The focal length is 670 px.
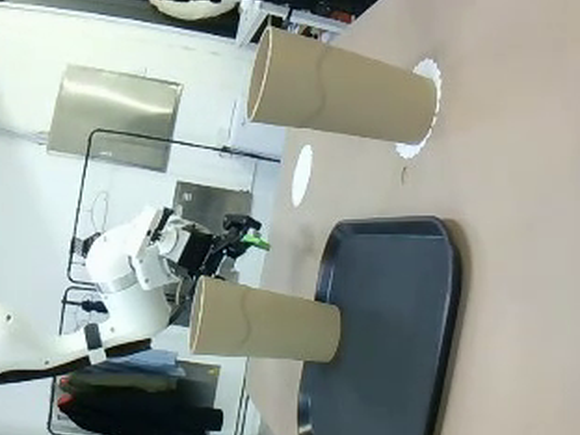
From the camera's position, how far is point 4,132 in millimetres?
4222

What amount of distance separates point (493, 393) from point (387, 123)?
27.0cm

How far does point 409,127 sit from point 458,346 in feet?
0.694

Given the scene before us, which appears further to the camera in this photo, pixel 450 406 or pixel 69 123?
pixel 69 123

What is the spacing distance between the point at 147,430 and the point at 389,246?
12.386 ft

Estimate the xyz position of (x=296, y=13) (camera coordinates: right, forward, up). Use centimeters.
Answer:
(3.3, 315.8, 98.3)

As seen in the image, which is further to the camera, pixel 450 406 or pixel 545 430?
pixel 450 406

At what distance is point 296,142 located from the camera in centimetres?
110.7

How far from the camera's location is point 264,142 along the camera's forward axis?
14.722 feet

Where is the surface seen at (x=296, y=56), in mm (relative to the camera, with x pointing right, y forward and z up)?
(6, 556, 135)

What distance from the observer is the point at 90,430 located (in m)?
4.009

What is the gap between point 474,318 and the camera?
457 millimetres

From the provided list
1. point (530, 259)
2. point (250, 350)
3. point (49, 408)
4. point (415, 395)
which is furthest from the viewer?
point (49, 408)

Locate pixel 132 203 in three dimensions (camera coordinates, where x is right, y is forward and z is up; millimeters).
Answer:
(-1018, 4323, 105)

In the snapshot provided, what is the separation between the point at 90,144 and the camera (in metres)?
4.304

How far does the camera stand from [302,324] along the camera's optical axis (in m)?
0.712

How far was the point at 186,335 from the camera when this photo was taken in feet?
13.778

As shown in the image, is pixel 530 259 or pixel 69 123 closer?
pixel 530 259

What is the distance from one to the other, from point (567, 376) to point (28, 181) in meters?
4.318

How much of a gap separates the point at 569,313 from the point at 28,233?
4269 mm

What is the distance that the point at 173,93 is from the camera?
4.420 meters

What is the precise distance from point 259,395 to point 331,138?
1.399 feet

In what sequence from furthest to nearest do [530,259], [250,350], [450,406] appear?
[250,350] → [450,406] → [530,259]
